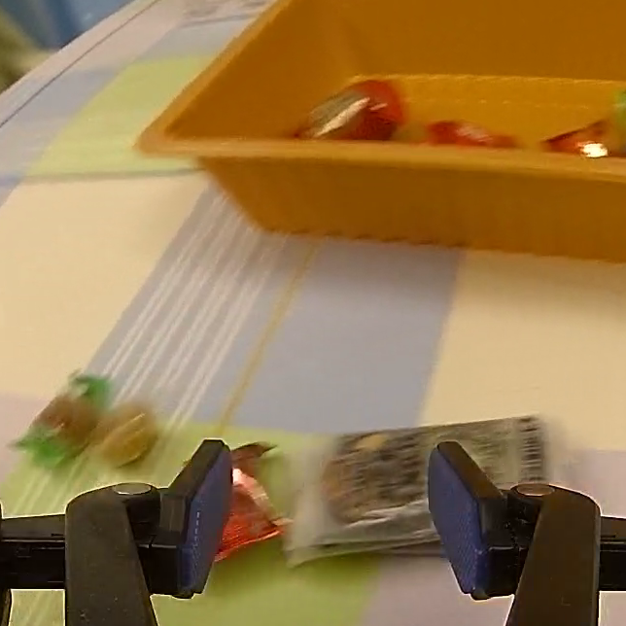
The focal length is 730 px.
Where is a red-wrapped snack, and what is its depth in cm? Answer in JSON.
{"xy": [361, 113], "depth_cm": 35.4}
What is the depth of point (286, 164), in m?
0.296
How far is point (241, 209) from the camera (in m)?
0.347
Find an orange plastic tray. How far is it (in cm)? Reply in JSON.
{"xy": [528, 52], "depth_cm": 40.7}
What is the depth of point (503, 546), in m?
0.091
